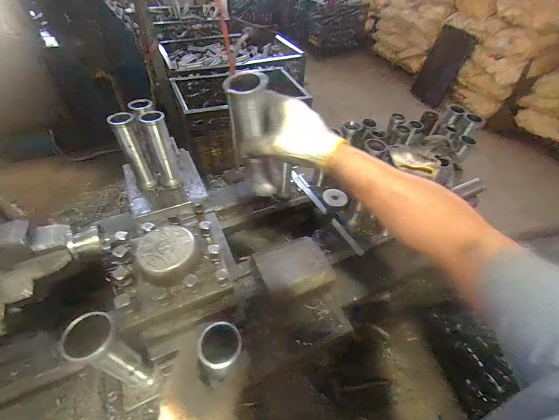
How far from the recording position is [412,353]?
123.6 centimetres

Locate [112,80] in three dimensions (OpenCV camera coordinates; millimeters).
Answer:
(-1143, -887, 1828)

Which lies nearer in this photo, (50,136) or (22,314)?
(22,314)

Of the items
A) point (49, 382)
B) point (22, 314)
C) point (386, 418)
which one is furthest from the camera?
point (386, 418)

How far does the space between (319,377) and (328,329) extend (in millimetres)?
840

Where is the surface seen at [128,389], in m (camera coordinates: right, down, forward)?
(-0.254, 0.302, 0.449)

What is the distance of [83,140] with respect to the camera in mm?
2099

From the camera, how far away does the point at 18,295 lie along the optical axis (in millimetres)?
423

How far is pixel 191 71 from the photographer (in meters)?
1.936

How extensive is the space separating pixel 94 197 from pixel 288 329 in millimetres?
1287

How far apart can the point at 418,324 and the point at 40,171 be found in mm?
2749

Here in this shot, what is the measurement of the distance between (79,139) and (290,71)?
5.813ft

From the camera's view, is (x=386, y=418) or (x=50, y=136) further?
(x=50, y=136)

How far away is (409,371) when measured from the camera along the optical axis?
122.0cm

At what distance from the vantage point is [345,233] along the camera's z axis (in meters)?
0.728

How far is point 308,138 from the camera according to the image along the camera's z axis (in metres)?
0.380

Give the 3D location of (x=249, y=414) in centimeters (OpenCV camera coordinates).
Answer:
(-12.5, 84.4, 109.8)

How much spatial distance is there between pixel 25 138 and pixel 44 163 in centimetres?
20.1

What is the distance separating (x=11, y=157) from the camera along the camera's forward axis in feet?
6.527

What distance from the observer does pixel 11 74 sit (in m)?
1.820

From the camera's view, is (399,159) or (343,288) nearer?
(399,159)

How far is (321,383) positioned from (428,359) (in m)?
0.505

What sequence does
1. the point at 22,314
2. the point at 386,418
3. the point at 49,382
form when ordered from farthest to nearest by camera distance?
1. the point at 386,418
2. the point at 22,314
3. the point at 49,382
